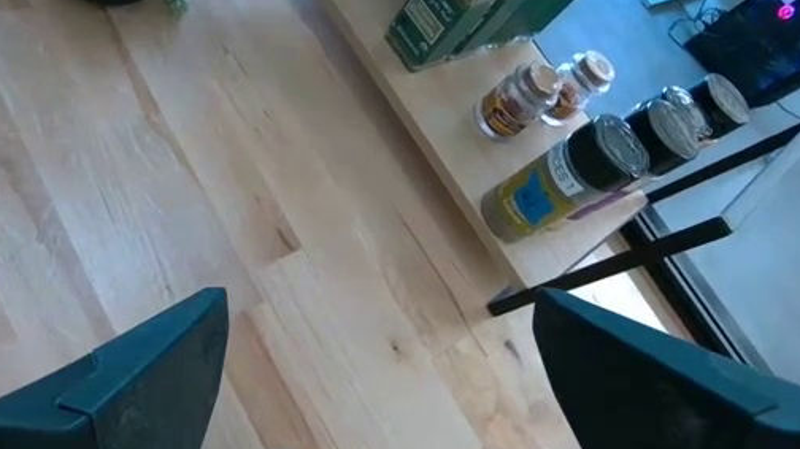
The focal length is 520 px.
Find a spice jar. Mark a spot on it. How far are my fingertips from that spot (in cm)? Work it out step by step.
Where the fingertips would meet: at (383, 307), depth ≈ 10.9 cm
Spice jar: at (521, 97), depth ≈ 38.3 cm
Forward = object depth - fingertip depth = 38.3 - 10.9 = 27.4 cm
Right of the fingertips ≈ 12.9 cm
Down from the fingertips ≈ -11.0 cm
Total distance = sqrt(forward^2 + right^2 + down^2) = sqrt(27.4^2 + 12.9^2 + (-11.0)^2) = 32.2 cm
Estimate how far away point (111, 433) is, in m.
0.06
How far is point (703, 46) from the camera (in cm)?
259.1
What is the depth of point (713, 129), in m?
0.36
